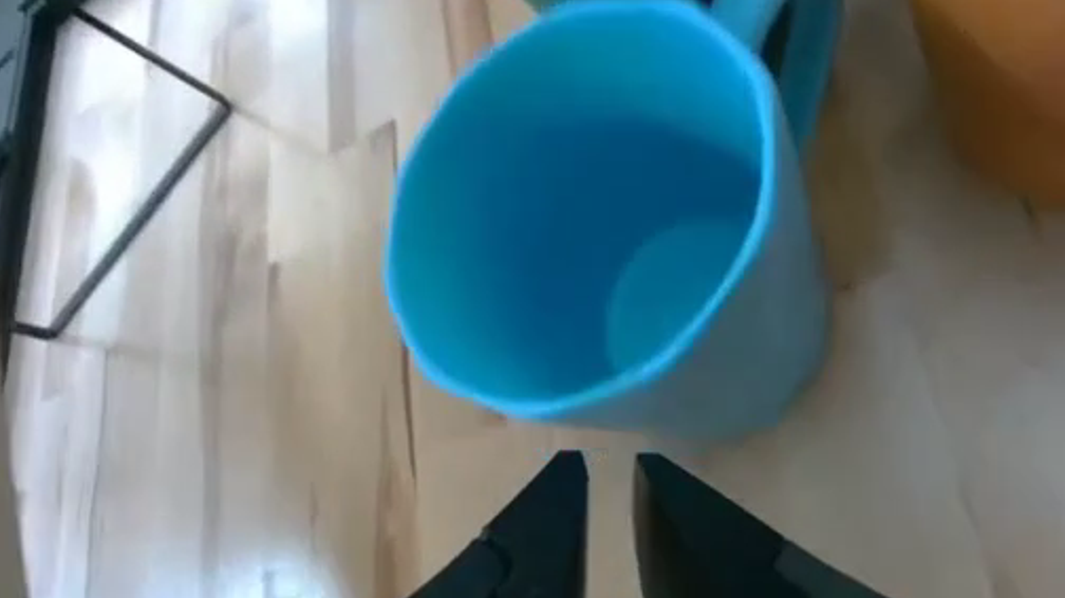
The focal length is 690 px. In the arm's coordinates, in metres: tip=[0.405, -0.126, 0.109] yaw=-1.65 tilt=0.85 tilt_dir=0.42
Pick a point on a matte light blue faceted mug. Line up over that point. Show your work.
Matte light blue faceted mug: at (609, 284)
Where the gripper would land: (757, 541)
Offset right in the picture ≈ -0.031 m
Offset up in the picture ≈ 0.079 m
Picture right, in the arm's axes = (cos(yaw), sin(yaw)) = (cos(-1.65), sin(-1.65)) = (-0.079, -0.997)
Picture up, in the arm's axes = (-sin(yaw), cos(yaw)) = (0.997, -0.079)
Move = offset right × picture right + offset up × picture up = -0.031 × (-0.079, -0.997) + 0.079 × (0.997, -0.079) = (0.081, 0.025) m
New position = tip + move = (0.405, -0.126) + (0.081, 0.025) = (0.486, -0.101) m
Length of the move = √(0.081² + 0.025²) = 0.085 m
Lined up before the move (within 0.02 m)? 0.085 ≥ 0.02, so no
